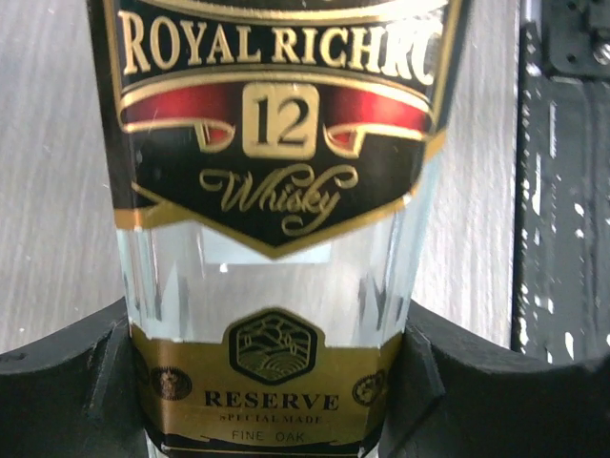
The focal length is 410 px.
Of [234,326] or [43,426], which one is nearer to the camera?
[43,426]

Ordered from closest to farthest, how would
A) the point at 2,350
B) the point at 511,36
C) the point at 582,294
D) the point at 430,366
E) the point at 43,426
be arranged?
the point at 43,426
the point at 430,366
the point at 2,350
the point at 582,294
the point at 511,36

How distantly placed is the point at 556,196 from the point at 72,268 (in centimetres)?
31.9

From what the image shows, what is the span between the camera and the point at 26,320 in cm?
23.9

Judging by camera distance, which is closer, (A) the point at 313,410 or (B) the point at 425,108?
(B) the point at 425,108

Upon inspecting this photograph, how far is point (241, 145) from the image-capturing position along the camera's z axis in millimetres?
69

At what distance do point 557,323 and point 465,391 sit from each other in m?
0.250

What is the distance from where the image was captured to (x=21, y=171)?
254 millimetres

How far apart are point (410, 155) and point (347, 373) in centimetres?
4.8

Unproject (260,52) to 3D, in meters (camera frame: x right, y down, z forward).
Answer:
(-0.007, -0.027, 0.063)

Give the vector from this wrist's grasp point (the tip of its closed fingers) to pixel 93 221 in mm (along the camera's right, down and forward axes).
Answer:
(-121, -23, 105)

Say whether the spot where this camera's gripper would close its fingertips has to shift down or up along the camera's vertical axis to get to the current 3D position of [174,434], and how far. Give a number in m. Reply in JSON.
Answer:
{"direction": "down", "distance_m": 0.029}

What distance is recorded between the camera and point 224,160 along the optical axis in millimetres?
70

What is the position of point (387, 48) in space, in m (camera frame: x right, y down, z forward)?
(0.013, -0.028, 0.065)

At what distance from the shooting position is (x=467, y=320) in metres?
0.268

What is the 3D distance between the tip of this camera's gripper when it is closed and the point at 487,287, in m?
0.181

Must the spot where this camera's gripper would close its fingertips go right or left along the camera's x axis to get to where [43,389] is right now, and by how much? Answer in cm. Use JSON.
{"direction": "left", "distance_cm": 2.4}

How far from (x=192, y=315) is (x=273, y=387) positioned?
2.5 centimetres

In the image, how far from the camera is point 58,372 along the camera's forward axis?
6.2cm

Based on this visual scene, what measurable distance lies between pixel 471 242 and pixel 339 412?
0.211m

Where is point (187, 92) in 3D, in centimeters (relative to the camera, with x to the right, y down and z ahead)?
(-1.9, -2.2, 6.5)

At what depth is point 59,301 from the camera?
243mm

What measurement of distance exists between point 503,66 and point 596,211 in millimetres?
116

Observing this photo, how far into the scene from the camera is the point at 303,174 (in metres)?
0.072

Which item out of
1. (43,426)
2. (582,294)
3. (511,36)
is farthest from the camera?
(511,36)

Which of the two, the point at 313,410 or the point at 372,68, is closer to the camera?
the point at 372,68

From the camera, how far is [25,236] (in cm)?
24.8
